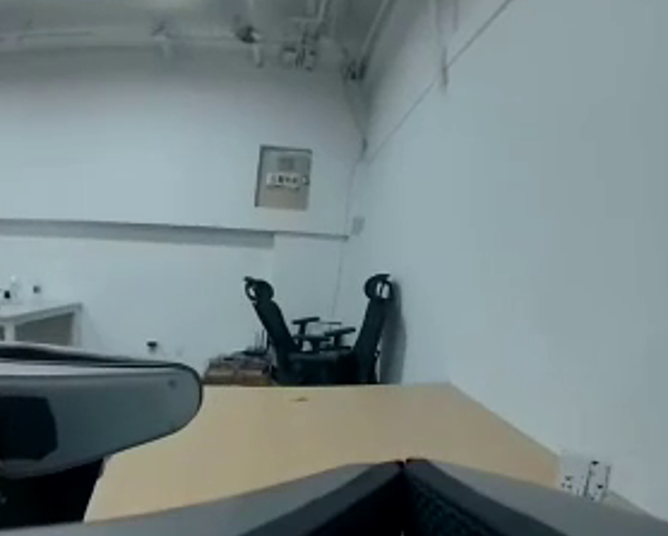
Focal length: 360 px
depth order the spot at pixel (186, 135) vs the card stand at pixel (582, 477) - farther: the spot at pixel (186, 135)
front-most of the spot at pixel (267, 368), the spot at pixel (356, 366): the spot at pixel (356, 366)
sensor-to-spot at pixel (207, 258) distance: 3.34 m
